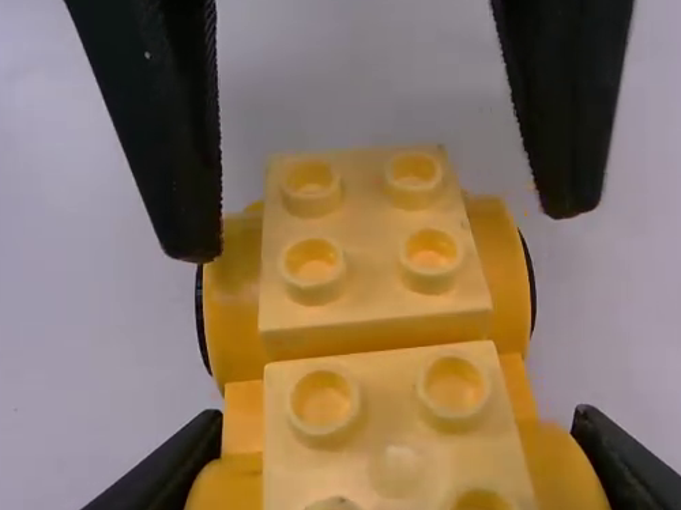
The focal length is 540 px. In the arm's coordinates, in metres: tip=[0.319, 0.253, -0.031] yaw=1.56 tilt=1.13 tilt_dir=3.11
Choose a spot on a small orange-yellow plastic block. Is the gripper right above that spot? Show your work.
Small orange-yellow plastic block: at (395, 463)
Going straight down, the gripper lands at: (399, 439)
Offset right in the image ≈ -0.002 m
Offset up in the image ≈ -0.013 m
Image right, in the arm's axes = (cos(yaw), sin(yaw)) = (cos(1.56), sin(1.56)) = (0.011, 1.000)
Image up, in the arm's axes = (-sin(yaw), cos(yaw)) = (-1.000, 0.011)
Move = offset right · image right + offset up · image up = -0.002 · (0.011, 1.000) + (-0.013) · (-1.000, 0.011) = (0.013, -0.002) m
New position = tip + move = (0.319, 0.253) + (0.013, -0.002) = (0.332, 0.251) m
Length of the move = √(0.013² + (-0.002)²) = 0.013 m
Lined up (within 0.02 m)? 0.013 < 0.02, so yes
